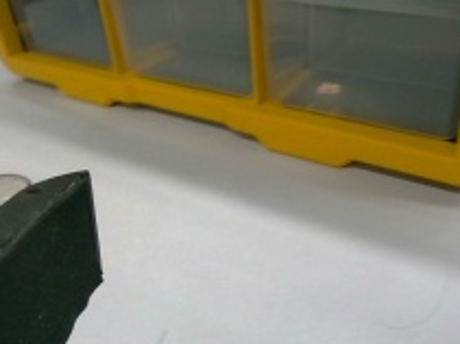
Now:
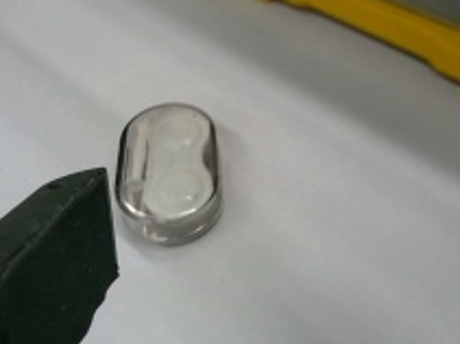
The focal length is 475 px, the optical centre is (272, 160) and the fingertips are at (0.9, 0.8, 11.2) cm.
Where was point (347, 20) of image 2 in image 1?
[168, 108]
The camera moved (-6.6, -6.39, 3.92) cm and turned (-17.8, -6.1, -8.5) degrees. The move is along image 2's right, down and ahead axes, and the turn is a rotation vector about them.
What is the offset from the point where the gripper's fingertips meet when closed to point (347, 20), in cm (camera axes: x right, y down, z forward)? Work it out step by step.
Match in image 1: (168, 108)
Lens distortion: small
Corrected for the turn = (168, 108) rotated by (17.8, 6.1, 8.5) degrees = (234, -62)
Parallax in x = 234 − 347 = -113 px
Pixels from centre = 234 − 272 = -38 px
Depth = (focal length × move right − pixels from centre × move ahead) ÷ parallax = (475 × (-6.6) − (-38) × 3.92) ÷ (-113) = (-3135 − (-148.96)) ÷ (-113) = -2986.04 ÷ (-113) = 26.4 cm
Right of the camera = (x − centre x) × depth ÷ focal length = (347 − 272) × 26.4 ÷ 475 = 4.2 cm
Down from the camera = (y − centre y) × depth ÷ focal length = (20 − 160) × 26.4 ÷ 475 = -7.8 cm
From the fingertips = (right, down, depth) − fingertips = (4.2, -7.8, 26.4) − (0.9, 0.8, 11.2) = (3.3, -8.6, 15.2) cm
If I closed now, would that point be between the fingertips? no
